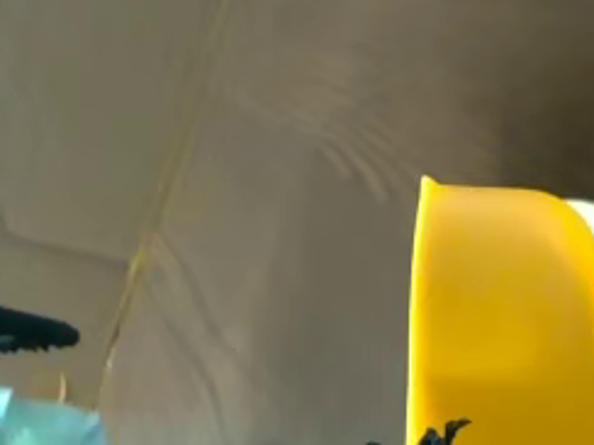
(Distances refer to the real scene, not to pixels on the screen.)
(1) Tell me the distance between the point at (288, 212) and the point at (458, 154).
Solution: 22.9 cm
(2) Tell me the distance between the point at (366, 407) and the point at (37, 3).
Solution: 63.8 cm
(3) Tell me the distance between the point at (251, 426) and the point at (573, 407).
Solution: 53.5 cm
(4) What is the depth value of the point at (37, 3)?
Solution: 90.6 cm
